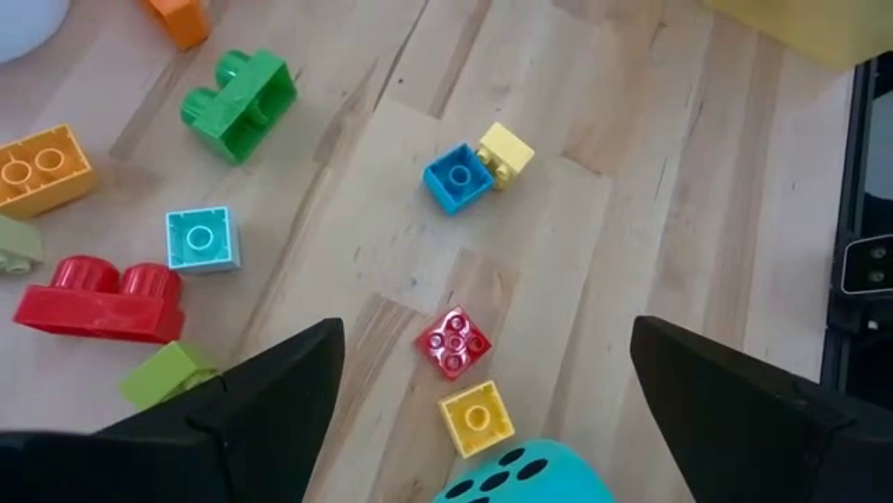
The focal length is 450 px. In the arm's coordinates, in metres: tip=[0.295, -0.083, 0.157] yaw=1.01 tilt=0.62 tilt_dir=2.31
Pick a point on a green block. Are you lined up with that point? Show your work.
Green block: at (233, 113)
Where the gripper would land if lowered vertically: (414, 354)
Error right in the picture ≈ -0.109 m
Error up in the picture ≈ 0.131 m
Picture right, in the arm's axes = (cos(yaw), sin(yaw)) = (cos(1.01), sin(1.01)) = (0.532, 0.847)
Picture up, in the arm's axes = (-sin(yaw), cos(yaw)) = (-0.847, 0.532)
Move = error right × picture right + error up × picture up = -0.109 × (0.532, 0.847) + 0.131 × (-0.847, 0.532) = (-0.169, -0.023) m
Target = tip + move = (0.295, -0.083) + (-0.169, -0.023) = (0.126, -0.106) m
Length of the move = √((-0.169)² + (-0.023)²) = 0.171 m
Lined up (within 0.02 m)? 0.171 ≥ 0.02, so no
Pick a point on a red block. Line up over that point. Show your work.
Red block: at (88, 306)
Where the gripper would land if lowered vertically: (414, 354)
Error right in the picture ≈ -0.165 m
Error up in the picture ≈ 0.020 m
Picture right, in the arm's axes = (cos(yaw), sin(yaw)) = (cos(1.01), sin(1.01)) = (0.532, 0.847)
Picture up, in the arm's axes = (-sin(yaw), cos(yaw)) = (-0.847, 0.532)
Move = error right × picture right + error up × picture up = -0.165 × (0.532, 0.847) + 0.020 × (-0.847, 0.532) = (-0.105, -0.129) m
Target = tip + move = (0.295, -0.083) + (-0.105, -0.129) = (0.190, -0.212) m
Length of the move = √((-0.105)² + (-0.129)²) = 0.166 m
Lined up before moving (within 0.02 m)? 0.166 ≥ 0.02, so no
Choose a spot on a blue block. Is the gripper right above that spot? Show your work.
Blue block: at (456, 175)
Where the gripper would land if lowered vertically: (414, 354)
Error right in the picture ≈ 0.023 m
Error up in the picture ≈ 0.110 m
Picture right, in the arm's axes = (cos(yaw), sin(yaw)) = (cos(1.01), sin(1.01)) = (0.532, 0.847)
Picture up, in the arm's axes = (-sin(yaw), cos(yaw)) = (-0.847, 0.532)
Move = error right × picture right + error up × picture up = 0.023 × (0.532, 0.847) + 0.110 × (-0.847, 0.532) = (-0.081, 0.078) m
Target = tip + move = (0.295, -0.083) + (-0.081, 0.078) = (0.214, -0.005) m
Length of the move = √((-0.081)² + 0.078²) = 0.112 m
Lined up (within 0.02 m)? 0.112 ≥ 0.02, so no
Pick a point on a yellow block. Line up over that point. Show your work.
Yellow block: at (48, 175)
Where the gripper would land if lowered vertically: (414, 354)
Error right in the picture ≈ -0.203 m
Error up in the picture ≈ 0.091 m
Picture right, in the arm's axes = (cos(yaw), sin(yaw)) = (cos(1.01), sin(1.01)) = (0.532, 0.847)
Picture up, in the arm's axes = (-sin(yaw), cos(yaw)) = (-0.847, 0.532)
Move = error right × picture right + error up × picture up = -0.203 × (0.532, 0.847) + 0.091 × (-0.847, 0.532) = (-0.185, -0.124) m
Target = tip + move = (0.295, -0.083) + (-0.185, -0.124) = (0.110, -0.207) m
Length of the move = √((-0.185)² + (-0.124)²) = 0.223 m
Lined up before moving (within 0.02 m)? 0.223 ≥ 0.02, so no
